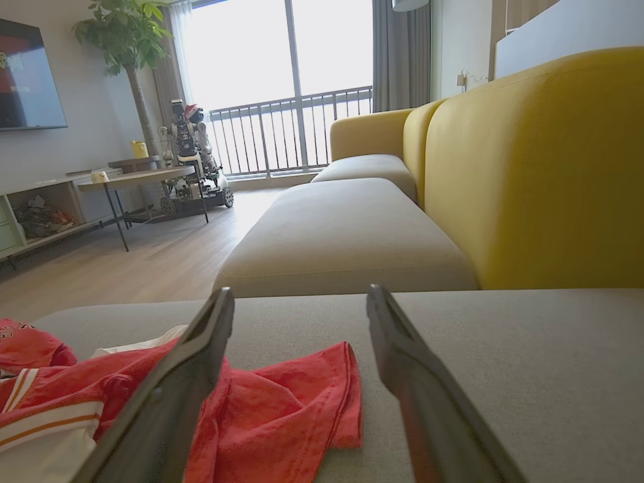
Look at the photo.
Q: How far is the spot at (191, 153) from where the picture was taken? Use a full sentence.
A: The estimated depth of the spot at (191, 153) from the camera is 261.6 cm.
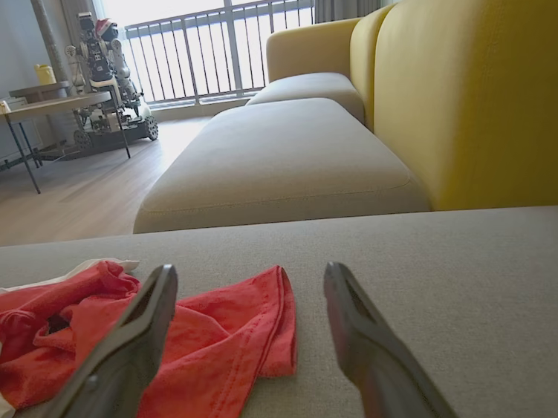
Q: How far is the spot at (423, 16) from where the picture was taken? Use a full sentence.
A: The estimated depth of the spot at (423, 16) from the camera is 76.0 cm.
